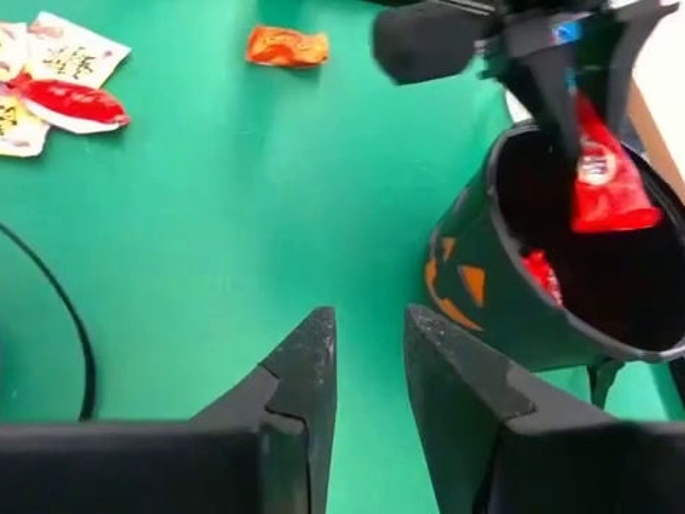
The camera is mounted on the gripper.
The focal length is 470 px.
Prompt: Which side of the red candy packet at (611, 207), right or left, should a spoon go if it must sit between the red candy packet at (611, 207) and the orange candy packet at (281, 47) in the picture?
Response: left

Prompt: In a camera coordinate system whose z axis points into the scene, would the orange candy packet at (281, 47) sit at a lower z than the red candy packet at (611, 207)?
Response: no

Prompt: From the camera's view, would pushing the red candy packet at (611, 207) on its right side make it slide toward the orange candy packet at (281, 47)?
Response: yes

